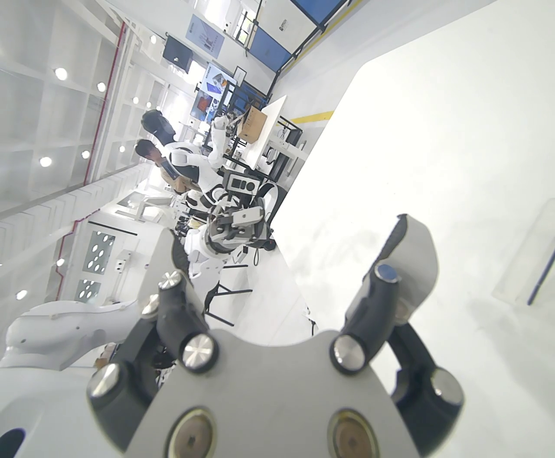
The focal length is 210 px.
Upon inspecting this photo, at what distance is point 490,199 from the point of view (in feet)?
0.723

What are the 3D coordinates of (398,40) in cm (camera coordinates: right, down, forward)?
(84.5, -129.2, 143.4)

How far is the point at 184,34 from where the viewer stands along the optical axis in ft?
11.742

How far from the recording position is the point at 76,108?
145.96 inches

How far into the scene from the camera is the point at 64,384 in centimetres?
28.8

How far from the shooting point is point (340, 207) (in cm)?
43.1

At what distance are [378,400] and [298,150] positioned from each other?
175.8 centimetres

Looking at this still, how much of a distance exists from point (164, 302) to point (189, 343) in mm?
24

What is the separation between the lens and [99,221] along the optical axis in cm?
435.5

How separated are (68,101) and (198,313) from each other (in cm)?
568.6

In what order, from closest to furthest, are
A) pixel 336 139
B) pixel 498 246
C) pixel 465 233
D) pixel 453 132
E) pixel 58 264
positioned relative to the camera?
pixel 498 246
pixel 465 233
pixel 453 132
pixel 336 139
pixel 58 264

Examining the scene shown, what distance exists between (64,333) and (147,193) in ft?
18.388

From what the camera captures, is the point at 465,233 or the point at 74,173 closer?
the point at 465,233

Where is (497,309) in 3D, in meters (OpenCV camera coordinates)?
(0.203, 0.087, 0.186)

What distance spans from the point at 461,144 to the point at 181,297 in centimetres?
36.4

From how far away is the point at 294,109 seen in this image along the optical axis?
114.61 inches

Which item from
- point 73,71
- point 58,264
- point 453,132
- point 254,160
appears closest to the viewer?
point 453,132

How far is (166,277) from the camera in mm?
84

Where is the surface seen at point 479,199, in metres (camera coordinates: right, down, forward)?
(0.228, -0.021, 0.228)

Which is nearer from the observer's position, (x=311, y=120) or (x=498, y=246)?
(x=498, y=246)

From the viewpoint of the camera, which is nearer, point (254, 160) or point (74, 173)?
point (254, 160)

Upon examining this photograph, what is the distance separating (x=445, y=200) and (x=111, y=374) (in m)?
0.341

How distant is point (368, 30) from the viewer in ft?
6.002
